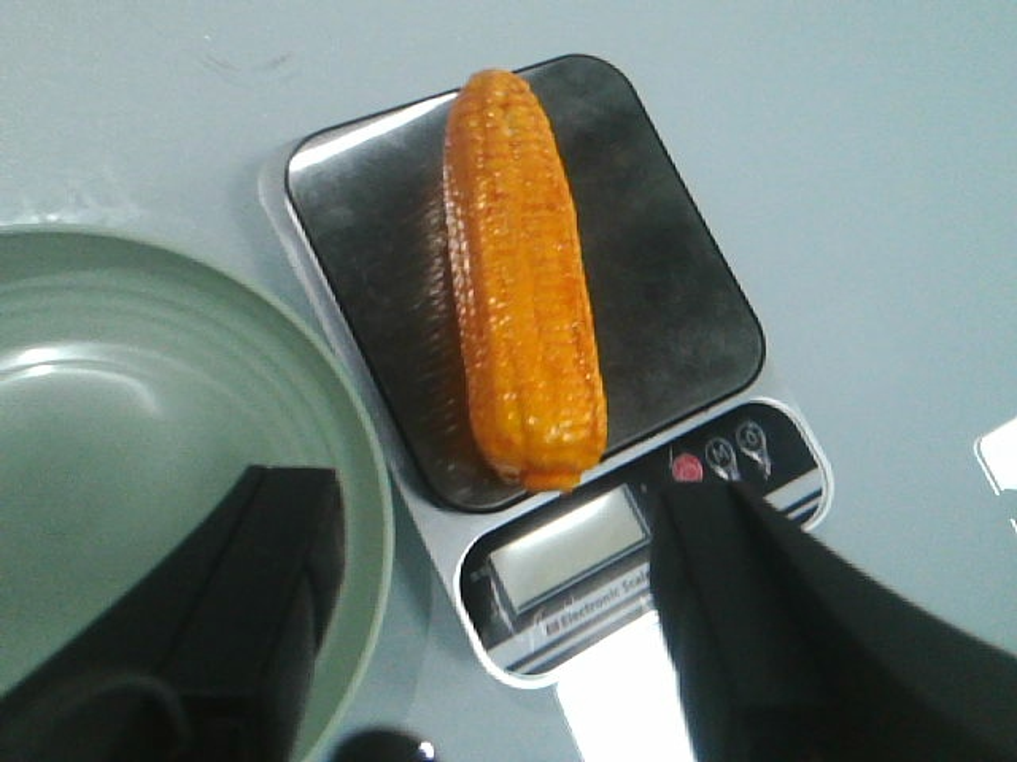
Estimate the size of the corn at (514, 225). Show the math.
Actual size ≈ 13.1 cm
Opposite edges: (494, 70), (548, 488)
Apparent size = sqrt((548 - 494)^2 + (488 - 70)^2) = 421 px
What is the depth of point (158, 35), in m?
0.297
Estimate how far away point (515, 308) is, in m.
0.222
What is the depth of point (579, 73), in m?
0.293
